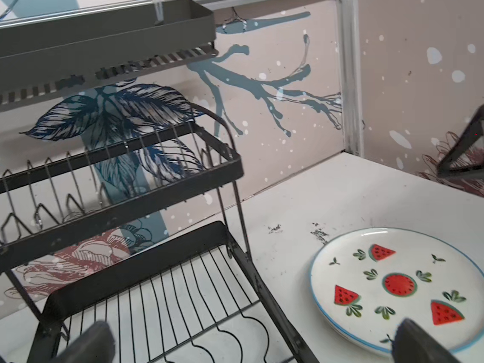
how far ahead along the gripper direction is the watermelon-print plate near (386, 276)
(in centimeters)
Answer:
I'd say 22.6cm.
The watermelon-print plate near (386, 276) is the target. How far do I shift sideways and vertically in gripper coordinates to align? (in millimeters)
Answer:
You'd move 191mm to the right and 213mm down.
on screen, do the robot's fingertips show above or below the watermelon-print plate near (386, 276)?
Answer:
The robot's fingertips appear below the watermelon-print plate near (386, 276) in the image.
